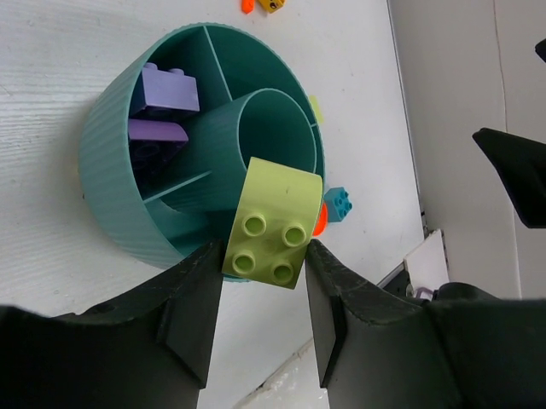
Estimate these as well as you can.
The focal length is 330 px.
Please tell me the depth of the spot at pixel (338, 194) as seen from the camera. No need to be exact.
Answer: 16 in
Depth to the yellow-green brick at (268, 230), please. No need to be exact.
Answer: 5 in
Is the camera more than 3.5 in away from the dish at (111, 170)? Reply YES or NO.
Answer: YES
Could you estimate how far the spot at pixel (514, 262) is from the camera? No need to be exact.
Answer: 25 in
What depth does the camera see the spot at pixel (15, 48) at? No need to be exact.
Answer: 8 in
What is the Euclidean distance between the spot at pixel (224, 224) and the dish at (111, 170)? No need to be exact.
Answer: 4 in
Depth of the spot at pixel (530, 256) from the viewer? No need to be exact.
Answer: 24 in
Under 10 in from the camera, the spot at pixel (72, 281)? Reply YES or NO.
Answer: YES
